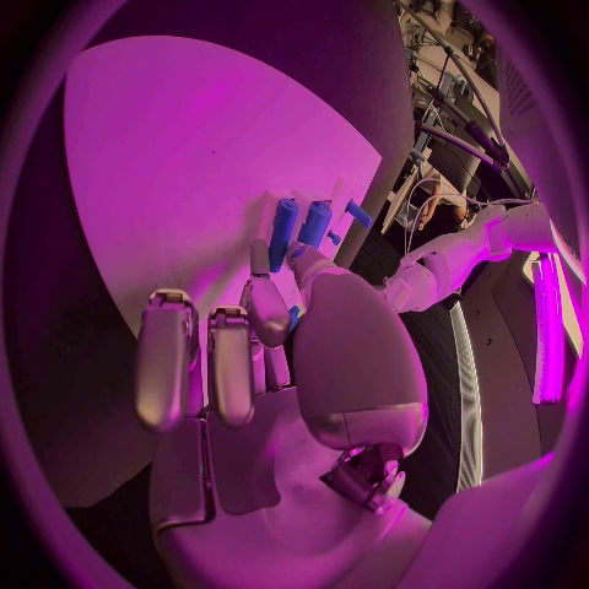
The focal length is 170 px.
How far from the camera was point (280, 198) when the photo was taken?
0.369ft

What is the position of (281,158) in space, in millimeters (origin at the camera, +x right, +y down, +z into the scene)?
(-6, -78, 104)

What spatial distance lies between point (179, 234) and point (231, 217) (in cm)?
3.6

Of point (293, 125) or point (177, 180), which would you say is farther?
point (293, 125)

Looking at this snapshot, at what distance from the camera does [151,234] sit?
0.066m

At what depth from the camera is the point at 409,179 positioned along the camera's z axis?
112.9 centimetres

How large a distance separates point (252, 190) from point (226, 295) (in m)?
0.081

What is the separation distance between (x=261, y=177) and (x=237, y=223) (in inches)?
1.25

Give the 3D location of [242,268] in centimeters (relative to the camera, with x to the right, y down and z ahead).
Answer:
(-4.3, -1.8, 14.4)

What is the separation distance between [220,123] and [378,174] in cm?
36.7

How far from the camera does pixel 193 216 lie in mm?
81

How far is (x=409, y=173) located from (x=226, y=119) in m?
1.809

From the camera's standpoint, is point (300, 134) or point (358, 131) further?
point (358, 131)

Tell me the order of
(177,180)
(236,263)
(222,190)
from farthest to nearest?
1. (236,263)
2. (222,190)
3. (177,180)

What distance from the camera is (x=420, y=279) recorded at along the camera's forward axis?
0.300m

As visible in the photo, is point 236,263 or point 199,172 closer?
point 199,172

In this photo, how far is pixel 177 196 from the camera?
0.067 meters

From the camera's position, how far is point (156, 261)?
7.6cm

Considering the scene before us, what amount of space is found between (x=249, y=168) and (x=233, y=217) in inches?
1.14

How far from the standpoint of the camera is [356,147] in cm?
16.8

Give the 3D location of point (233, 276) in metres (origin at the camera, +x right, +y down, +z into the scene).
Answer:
(-0.050, -0.012, 0.142)

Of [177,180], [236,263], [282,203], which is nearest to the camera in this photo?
[177,180]

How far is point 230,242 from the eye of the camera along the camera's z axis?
115mm
